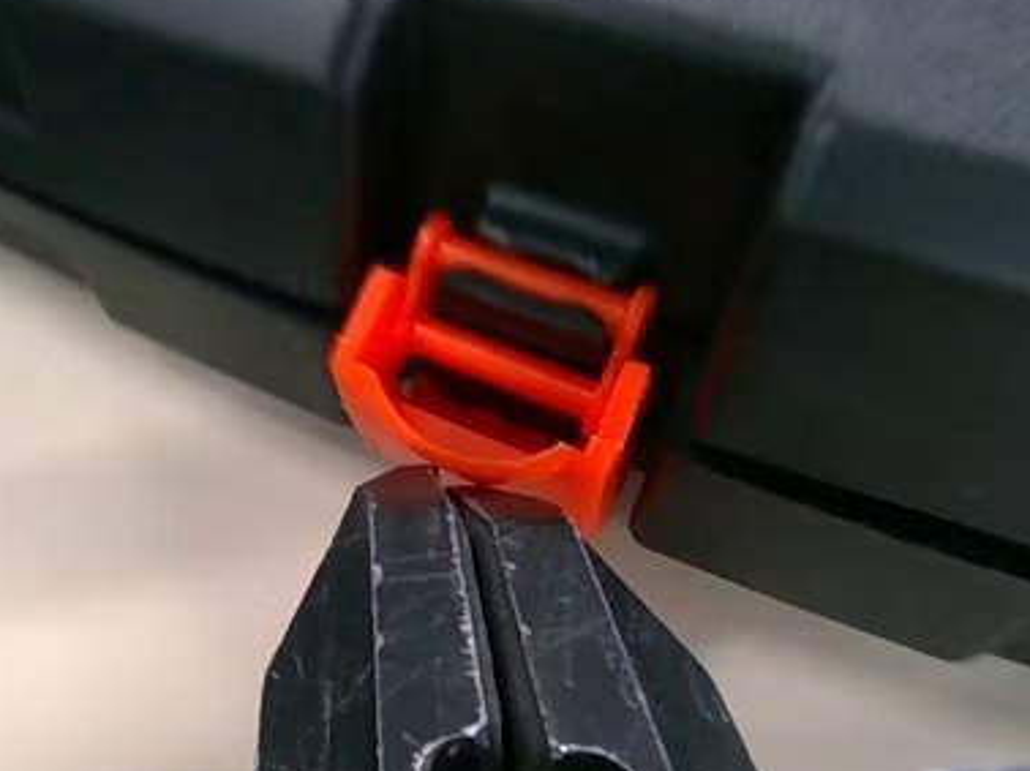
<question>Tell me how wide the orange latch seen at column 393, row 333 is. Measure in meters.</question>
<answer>0.028 m</answer>
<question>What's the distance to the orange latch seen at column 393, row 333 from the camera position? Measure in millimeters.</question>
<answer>106 mm</answer>
